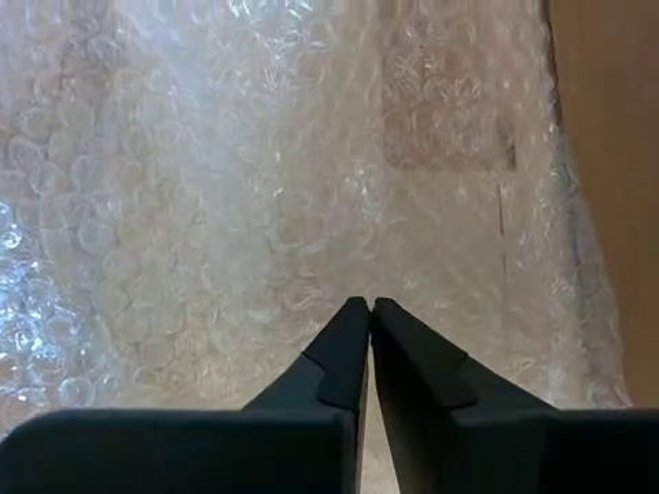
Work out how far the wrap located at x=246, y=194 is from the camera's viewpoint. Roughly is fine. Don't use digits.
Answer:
Twelve centimetres.
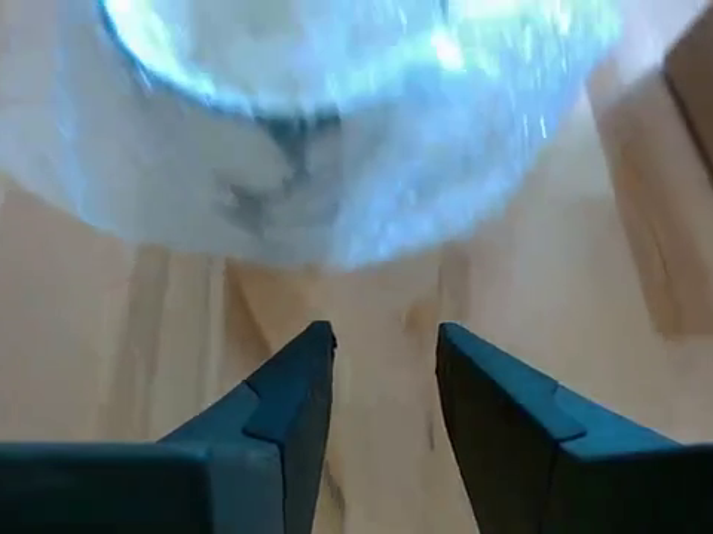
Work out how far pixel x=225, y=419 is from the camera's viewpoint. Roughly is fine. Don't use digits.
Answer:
Six centimetres.
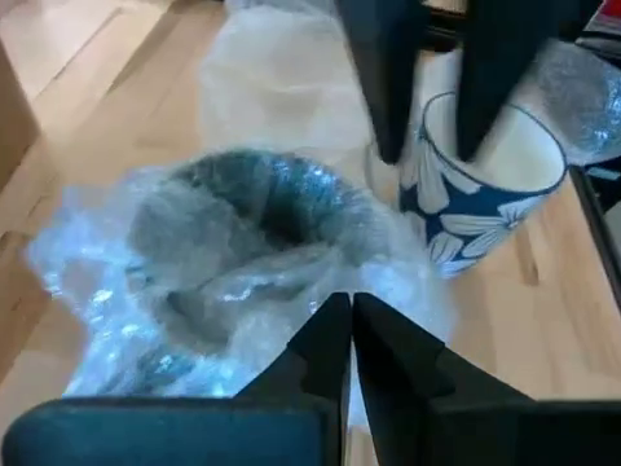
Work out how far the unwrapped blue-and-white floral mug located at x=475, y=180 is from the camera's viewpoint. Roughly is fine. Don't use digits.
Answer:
Twenty-one centimetres.
